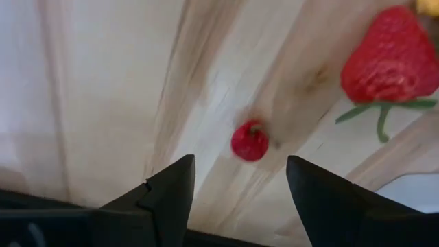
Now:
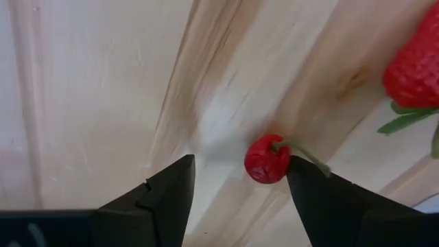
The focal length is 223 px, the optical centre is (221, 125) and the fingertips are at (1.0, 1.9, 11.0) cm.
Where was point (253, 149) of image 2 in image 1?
[237, 134]
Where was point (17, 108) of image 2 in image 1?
[47, 99]
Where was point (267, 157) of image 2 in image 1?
[248, 140]
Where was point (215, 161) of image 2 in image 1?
[207, 142]
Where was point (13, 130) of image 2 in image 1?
[44, 117]
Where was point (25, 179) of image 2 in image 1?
[53, 156]
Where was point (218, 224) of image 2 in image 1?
[213, 195]
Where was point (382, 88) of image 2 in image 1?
[342, 84]
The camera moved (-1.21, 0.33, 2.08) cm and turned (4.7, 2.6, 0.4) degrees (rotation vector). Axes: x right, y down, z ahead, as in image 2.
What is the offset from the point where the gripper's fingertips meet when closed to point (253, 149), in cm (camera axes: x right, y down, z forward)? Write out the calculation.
Match in image 1: (237, 134)
Lens distortion: small
Corrected for the turn = (237, 134) rotated by (-4.7, -2.6, -0.4) degrees = (227, 152)
Shift in x = 227 - 253 = -26 px
Pixels from centre = 227 - 221 = 6 px
Depth = (focal length · move right - pixels from centre · move ahead) / shift = (223 · (-1.21) - 6 · 2.08) / (-26) = (-269.83 - 12.48) / (-26) = -282.31 / (-26) = 10.9 cm
Right of the camera = (x - centre x) · depth / focal length = (253 - 221) · 10.9 / 223 = 1.6 cm
Down from the camera = (y - centre y) · depth / focal length = (149 - 125) · 10.9 / 223 = 1.2 cm
Offset = (right, down, depth) - fingertips = (1.6, 1.2, 10.9) - (1.0, 1.9, 11.0) = (0.6, -0.7, -0.1) cm
Would the fingertips close on that exact spot? yes
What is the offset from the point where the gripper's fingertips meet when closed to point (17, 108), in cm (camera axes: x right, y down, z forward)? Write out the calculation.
Match in image 1: (47, 99)
Lens distortion: small
Corrected for the turn = (47, 99) rotated by (-4.7, -2.6, -0.4) degrees = (31, 118)
Shift in x = 31 - 17 = 14 px
Pixels from centre = 31 - 221 = -190 px
Depth = (focal length · move right - pixels from centre · move ahead) / shift = (223 · (-1.21) - (-190) · 2.08) / 14 = (-269.83 - (-395.2)) / 14 = 125.37 / 14 = 9.0 cm
Right of the camera = (x - centre x) · depth / focal length = (17 - 221) · 9.0 / 223 = -8.2 cm
Down from the camera = (y - centre y) · depth / focal length = (108 - 125) · 9.0 / 223 = -0.7 cm
Offset = (right, down, depth) - fingertips = (-8.2, -0.7, 9.0) - (1.0, 1.9, 11.0) = (-9.2, -2.6, -2.0) cm
Would the fingertips close on that exact spot? no
